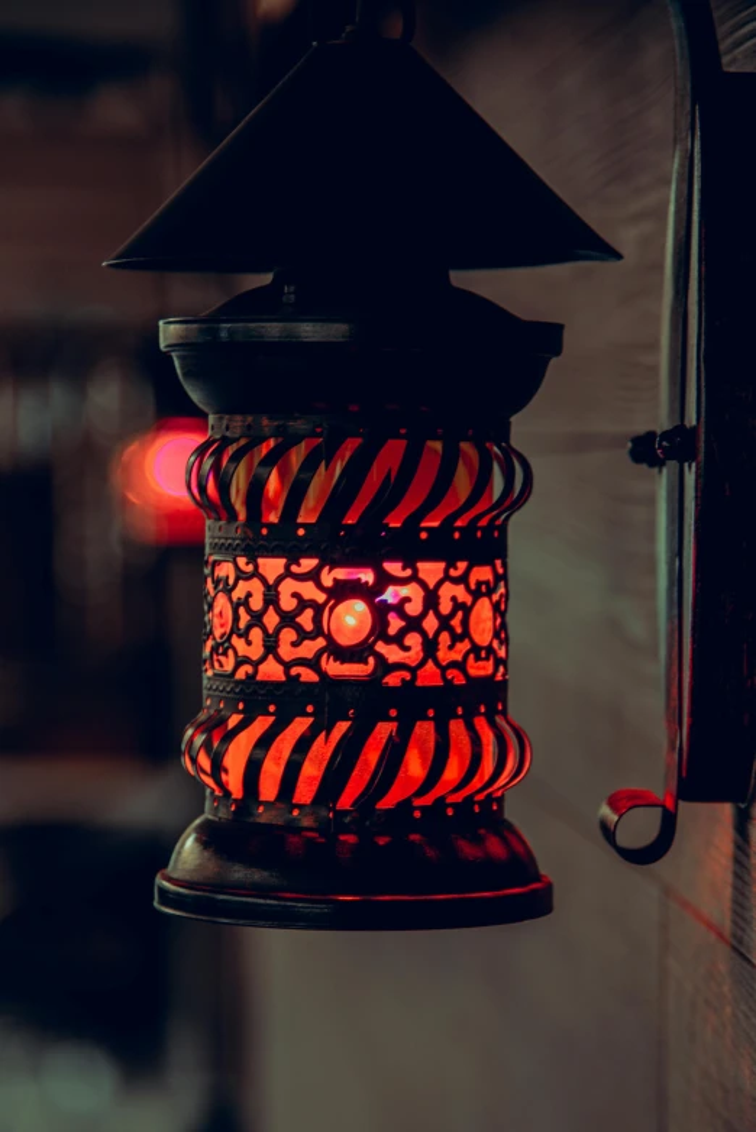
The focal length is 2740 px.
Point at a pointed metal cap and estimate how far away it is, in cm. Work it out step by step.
Pixel: (359, 183)
Edge pixels: (107, 261), (607, 243)
Span in pixels = sqrt((607 - 107)**2 + (261 - 243)**2) = 500 px
Real span ~ 17.3 cm
Depth = focal length * real span / span in pixels = 2740 * 17.3 / 500 = 94.8 cm
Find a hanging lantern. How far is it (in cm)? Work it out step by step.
Pixel: (357, 498)
Edge pixels: (349, 925), (364, 35)
Span in pixels = sqrt((364 - 349)**2 + (925 - 35)**2) = 890 px
Real span ~ 31.2 cm
Depth = focal length * real span / span in pixels = 2740 * 31.2 / 890 = 96.1 cm
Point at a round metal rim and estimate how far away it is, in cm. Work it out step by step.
Pixel: (355, 908)
Edge pixels: (155, 905), (552, 908)
Span in pixels = sqrt((552 - 155)**2 + (908 - 905)**2) = 397 px
Real span ~ 13.8 cm
Depth = focal length * real span / span in pixels = 2740 * 13.8 / 397 = 95.2 cm
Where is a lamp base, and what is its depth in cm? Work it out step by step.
Pixel: (352, 877)
Edge pixels: (158, 875), (549, 880)
Span in pixels = sqrt((549 - 158)**2 + (880 - 875)**2) = 391 px
Real span ~ 13.6 cm
Depth = focal length * real span / span in pixels = 2740 * 13.6 / 391 = 95.3 cm
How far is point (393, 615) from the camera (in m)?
0.964
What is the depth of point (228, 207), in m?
0.942
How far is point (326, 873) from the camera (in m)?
0.945
